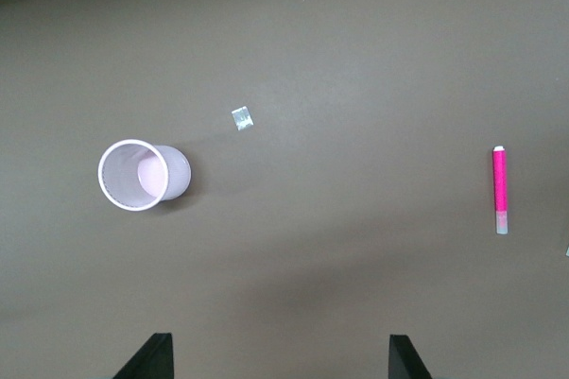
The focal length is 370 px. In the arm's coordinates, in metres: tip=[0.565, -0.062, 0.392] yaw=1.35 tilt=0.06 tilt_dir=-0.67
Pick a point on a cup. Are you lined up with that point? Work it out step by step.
Cup: at (142, 174)
Going straight down, the gripper lands at: (305, 208)
Error right in the image ≈ -0.238 m
Error up in the image ≈ 0.057 m
Image right, in the arm's axes = (cos(yaw), sin(yaw)) = (cos(1.35), sin(1.35)) = (0.219, 0.976)
Image up, in the arm's axes = (-sin(yaw), cos(yaw)) = (-0.976, 0.219)
Move = error right × image right + error up × image up = -0.238 × (0.219, 0.976) + 0.057 × (-0.976, 0.219) = (-0.108, -0.220) m
Target = tip + move = (0.565, -0.062) + (-0.108, -0.220) = (0.457, -0.282) m
Distance to move = √((-0.108)² + (-0.220)²) = 0.245 m
Lined up (within 0.02 m)? 0.245 ≥ 0.02, so no
